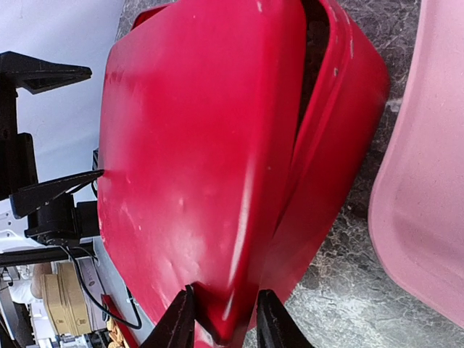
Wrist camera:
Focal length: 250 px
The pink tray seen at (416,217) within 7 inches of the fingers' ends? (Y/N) Y.
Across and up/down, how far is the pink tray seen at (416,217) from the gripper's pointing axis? 3.2 inches to the right / 1.4 inches up.
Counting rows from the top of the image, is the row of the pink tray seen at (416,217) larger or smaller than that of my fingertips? Smaller.
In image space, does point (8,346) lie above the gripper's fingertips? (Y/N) N.
